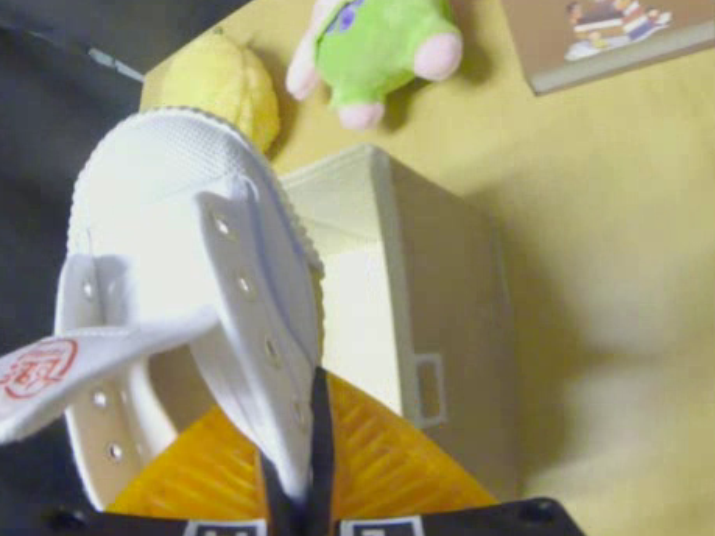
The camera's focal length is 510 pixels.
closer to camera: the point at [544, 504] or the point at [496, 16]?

The point at [544, 504]

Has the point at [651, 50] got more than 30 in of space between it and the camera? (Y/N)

N

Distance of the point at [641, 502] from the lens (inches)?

~11.6 in

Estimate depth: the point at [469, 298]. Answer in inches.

~11.8 in

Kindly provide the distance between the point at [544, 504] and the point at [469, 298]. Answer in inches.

~8.8 in

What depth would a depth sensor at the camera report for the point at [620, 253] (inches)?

~13.0 in

